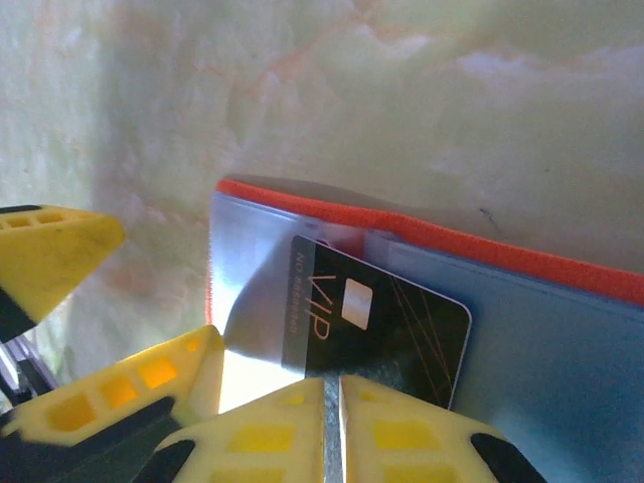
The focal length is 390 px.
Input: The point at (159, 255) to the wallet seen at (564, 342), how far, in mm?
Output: 167 millimetres.
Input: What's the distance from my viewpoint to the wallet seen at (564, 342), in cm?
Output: 7.4 centimetres.
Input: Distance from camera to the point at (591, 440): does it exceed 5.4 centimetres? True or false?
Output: True.
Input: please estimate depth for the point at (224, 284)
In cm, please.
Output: 14.6 centimetres.
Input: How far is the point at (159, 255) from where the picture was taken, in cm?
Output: 18.5 centimetres.
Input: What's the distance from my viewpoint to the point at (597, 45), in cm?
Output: 7.0 centimetres.
